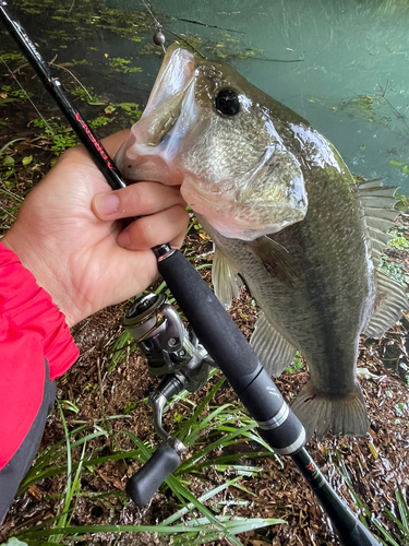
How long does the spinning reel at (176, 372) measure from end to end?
125 millimeters
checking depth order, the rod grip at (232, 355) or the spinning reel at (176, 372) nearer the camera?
the rod grip
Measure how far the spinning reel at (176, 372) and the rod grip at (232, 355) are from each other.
66 millimeters
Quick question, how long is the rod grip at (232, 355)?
124 millimeters
